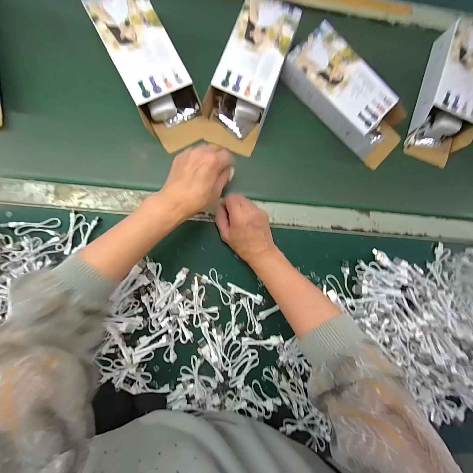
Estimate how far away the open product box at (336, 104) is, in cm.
40.4
